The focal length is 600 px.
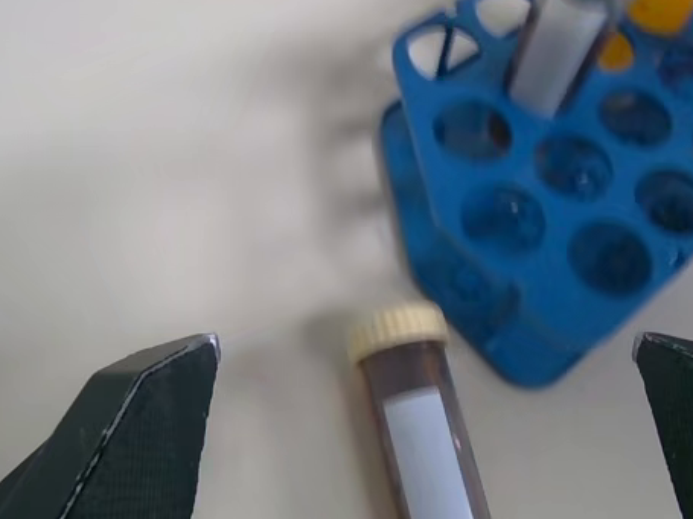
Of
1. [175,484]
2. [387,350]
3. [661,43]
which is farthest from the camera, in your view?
[661,43]

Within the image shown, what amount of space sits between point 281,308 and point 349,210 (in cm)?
4.6

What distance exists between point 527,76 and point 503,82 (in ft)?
0.04

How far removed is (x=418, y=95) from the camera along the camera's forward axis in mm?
201

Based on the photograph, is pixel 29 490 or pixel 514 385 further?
pixel 514 385

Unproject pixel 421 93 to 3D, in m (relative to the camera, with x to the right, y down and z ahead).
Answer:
(0.025, -0.055, 0.202)

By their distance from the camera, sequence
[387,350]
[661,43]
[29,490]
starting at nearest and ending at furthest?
1. [29,490]
2. [387,350]
3. [661,43]

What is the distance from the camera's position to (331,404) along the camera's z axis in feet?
0.63

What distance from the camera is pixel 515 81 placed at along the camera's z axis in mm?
195

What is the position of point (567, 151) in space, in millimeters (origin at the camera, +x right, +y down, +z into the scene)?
(75, -37, 202)

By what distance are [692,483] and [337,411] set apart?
0.401ft

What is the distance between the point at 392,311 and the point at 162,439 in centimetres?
11.3

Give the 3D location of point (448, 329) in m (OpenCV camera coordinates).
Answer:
(0.036, 0.025, 0.208)

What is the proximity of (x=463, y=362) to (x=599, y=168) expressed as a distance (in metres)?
0.08

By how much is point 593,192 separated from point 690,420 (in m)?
0.13

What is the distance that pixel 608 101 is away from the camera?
21.0cm

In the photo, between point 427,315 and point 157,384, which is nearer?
point 157,384

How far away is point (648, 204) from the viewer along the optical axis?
0.20 metres

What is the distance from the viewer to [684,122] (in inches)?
8.13

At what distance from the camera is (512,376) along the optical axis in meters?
0.20

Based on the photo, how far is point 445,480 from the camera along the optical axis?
0.525 ft

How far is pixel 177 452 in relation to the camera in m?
0.08

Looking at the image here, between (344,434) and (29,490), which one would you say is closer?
(29,490)
